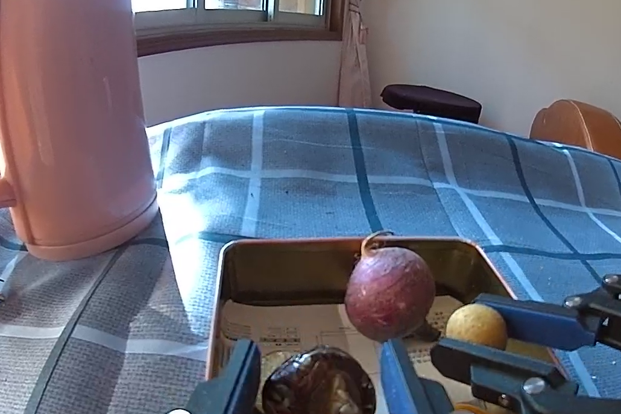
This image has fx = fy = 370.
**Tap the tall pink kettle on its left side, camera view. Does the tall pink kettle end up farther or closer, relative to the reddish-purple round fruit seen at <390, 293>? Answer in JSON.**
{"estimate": "closer"}

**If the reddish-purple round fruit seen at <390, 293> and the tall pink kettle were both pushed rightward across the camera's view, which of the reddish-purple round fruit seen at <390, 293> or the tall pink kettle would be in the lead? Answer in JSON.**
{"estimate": "the reddish-purple round fruit"}

